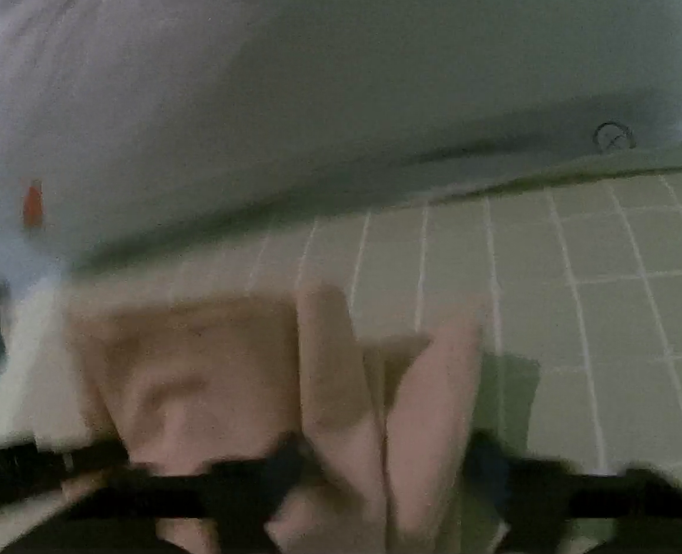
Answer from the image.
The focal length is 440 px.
distance camera the spot at [296, 180]
Round it. Reply in plain English. Answer: From the lens, the spot at [296, 180] is about 29 cm away.
Camera-to-grid mat at [676, 305] range? Round it. Reply in plain English. Answer: In this image, the depth of the grid mat at [676, 305] is roughly 15 cm.
Depth ordering question: the spot at [337, 116] in front of the carrot at [33, 204] relative to the camera? Answer: yes
distance from camera to the spot at [368, 93]? Round it. Reply in plain English. Answer: From where the picture was taken, the spot at [368, 93] is about 23 cm away.
